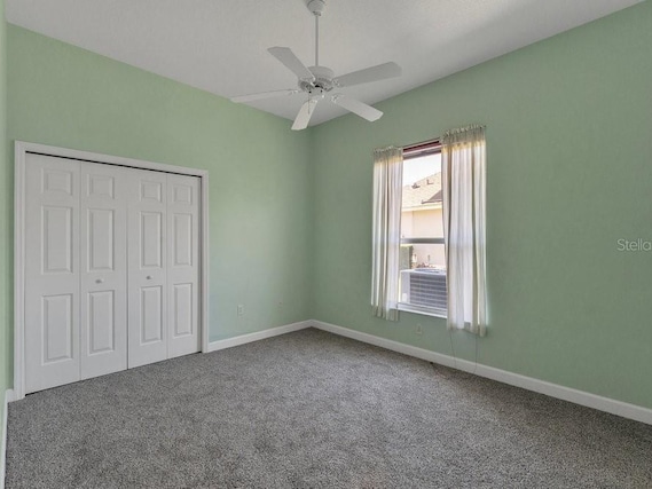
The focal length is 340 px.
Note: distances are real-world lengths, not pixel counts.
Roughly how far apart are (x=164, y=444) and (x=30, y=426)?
1037mm

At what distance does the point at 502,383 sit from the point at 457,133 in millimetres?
2396

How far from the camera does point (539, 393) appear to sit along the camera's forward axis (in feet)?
9.51

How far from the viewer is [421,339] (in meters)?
3.78

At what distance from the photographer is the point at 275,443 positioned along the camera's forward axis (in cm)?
217

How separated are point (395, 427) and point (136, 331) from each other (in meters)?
2.67

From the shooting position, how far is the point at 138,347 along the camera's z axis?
11.2 feet

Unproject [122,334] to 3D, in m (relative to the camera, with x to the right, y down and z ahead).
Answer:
(-2.03, 0.90, 3.32)

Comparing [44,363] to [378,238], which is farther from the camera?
[378,238]

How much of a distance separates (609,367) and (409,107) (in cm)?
302

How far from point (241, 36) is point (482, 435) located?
11.6 ft

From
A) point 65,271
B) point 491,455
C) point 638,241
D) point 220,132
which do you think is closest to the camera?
point 491,455

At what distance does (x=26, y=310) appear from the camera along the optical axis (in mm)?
2765

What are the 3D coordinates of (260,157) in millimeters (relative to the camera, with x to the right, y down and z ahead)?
(-864, -1148, 4445)

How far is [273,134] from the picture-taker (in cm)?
457

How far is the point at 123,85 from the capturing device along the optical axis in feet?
10.7

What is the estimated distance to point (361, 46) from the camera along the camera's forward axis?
2.96m

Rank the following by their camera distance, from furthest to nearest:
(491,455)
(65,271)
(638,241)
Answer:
(65,271) > (638,241) > (491,455)

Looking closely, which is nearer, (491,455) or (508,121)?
(491,455)

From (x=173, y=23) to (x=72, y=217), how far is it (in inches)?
74.0

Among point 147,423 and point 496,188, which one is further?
point 496,188

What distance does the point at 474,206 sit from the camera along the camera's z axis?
128 inches

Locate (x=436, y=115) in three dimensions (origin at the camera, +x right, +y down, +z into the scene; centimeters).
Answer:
(116, -137, 361)
